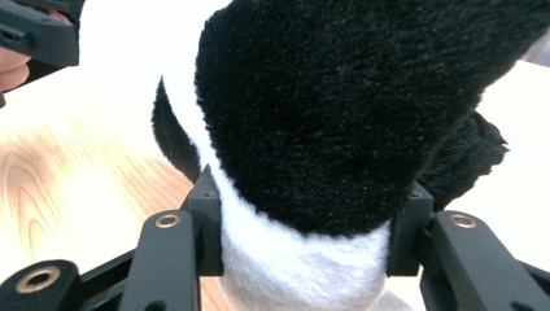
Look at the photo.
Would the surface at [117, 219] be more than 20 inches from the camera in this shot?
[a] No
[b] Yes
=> a
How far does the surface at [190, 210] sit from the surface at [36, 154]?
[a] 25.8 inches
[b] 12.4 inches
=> b
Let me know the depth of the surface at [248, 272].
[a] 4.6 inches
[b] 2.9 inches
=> b
